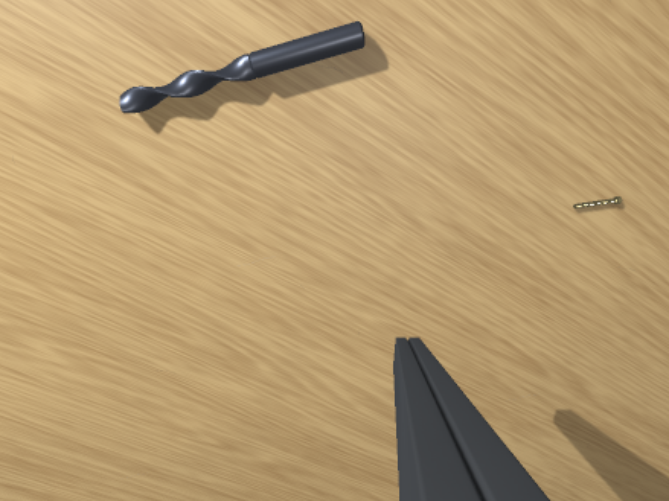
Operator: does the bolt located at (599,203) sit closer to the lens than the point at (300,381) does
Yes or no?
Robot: yes
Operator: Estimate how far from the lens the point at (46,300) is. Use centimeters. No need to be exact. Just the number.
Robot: 24
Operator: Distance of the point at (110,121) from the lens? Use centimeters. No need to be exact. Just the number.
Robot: 20
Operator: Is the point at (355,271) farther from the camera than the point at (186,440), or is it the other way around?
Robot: point at (186,440)
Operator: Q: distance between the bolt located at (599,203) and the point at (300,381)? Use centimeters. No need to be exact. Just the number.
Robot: 22
